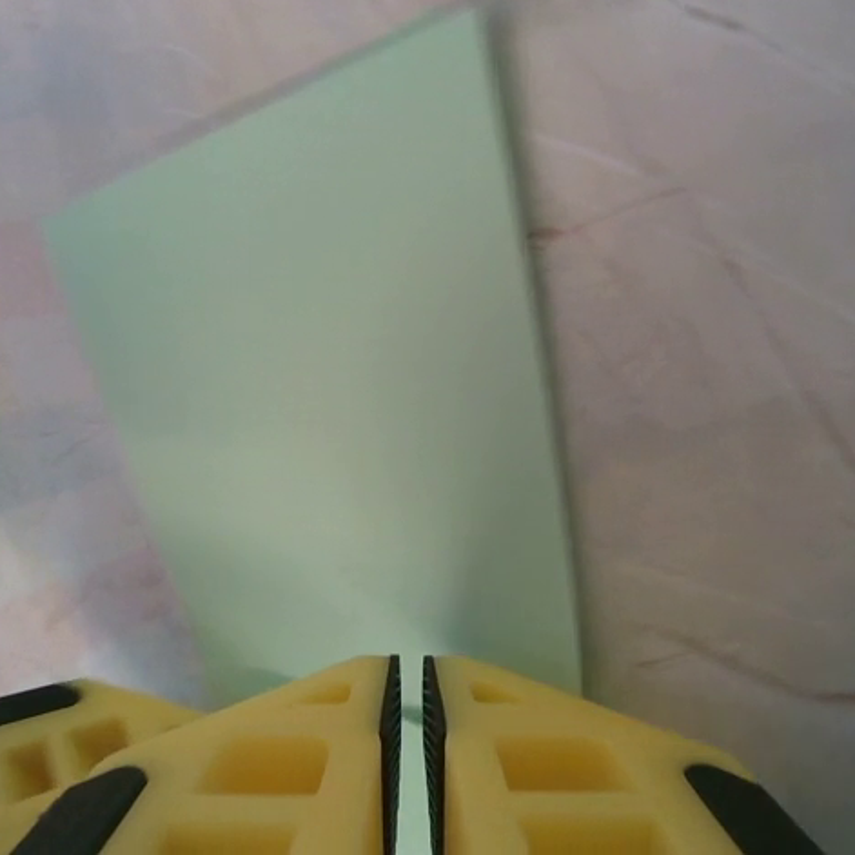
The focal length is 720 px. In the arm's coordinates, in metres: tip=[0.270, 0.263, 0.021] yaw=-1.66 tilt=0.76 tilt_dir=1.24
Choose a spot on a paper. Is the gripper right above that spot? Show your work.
Paper: at (302, 302)
Where the gripper would land: (465, 652)
Offset right in the image ≈ -0.029 m
Offset up in the image ≈ 0.048 m
Image right, in the arm's axes = (cos(yaw), sin(yaw)) = (cos(-1.66), sin(-1.66)) = (-0.089, -0.996)
Image up, in the arm's axes = (-sin(yaw), cos(yaw)) = (0.996, -0.089)
Move = offset right × image right + offset up × image up = -0.029 × (-0.089, -0.996) + 0.048 × (0.996, -0.089) = (0.050, 0.025) m
Target = tip + move = (0.270, 0.263) + (0.050, 0.025) = (0.320, 0.288) m
Distance to move = √(0.050² + 0.025²) = 0.056 m
Lined up (within 0.02 m)? 0.056 ≥ 0.02, so no
